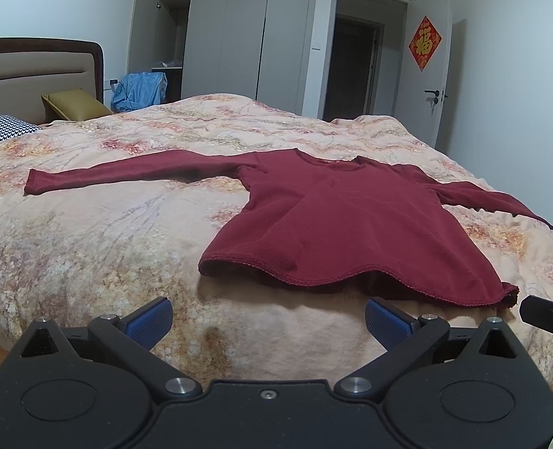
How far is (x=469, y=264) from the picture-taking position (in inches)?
12.55

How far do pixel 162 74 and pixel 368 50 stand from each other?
3.11 m

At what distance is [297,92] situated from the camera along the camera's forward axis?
2856 millimetres

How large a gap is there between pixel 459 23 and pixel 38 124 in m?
3.54

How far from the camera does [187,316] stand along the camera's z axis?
238 millimetres

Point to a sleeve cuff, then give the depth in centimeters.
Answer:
(32, 184), 37.9 centimeters

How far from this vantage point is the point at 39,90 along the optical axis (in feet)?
4.02

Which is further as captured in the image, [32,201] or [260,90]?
[260,90]

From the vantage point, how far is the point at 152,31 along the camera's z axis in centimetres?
264.2

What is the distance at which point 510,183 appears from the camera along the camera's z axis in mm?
1631

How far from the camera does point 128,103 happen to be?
2398 mm

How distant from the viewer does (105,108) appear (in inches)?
63.54

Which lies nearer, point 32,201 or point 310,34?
point 32,201

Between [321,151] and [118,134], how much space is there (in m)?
0.62

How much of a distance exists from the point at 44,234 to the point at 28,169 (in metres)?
0.26

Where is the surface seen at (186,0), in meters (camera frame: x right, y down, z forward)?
(-1.003, -2.551, 2.587)

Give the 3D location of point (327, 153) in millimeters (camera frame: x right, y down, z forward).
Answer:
(144, -201, 828)

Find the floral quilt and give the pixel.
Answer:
(86, 240)

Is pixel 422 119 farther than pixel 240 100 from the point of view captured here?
Yes
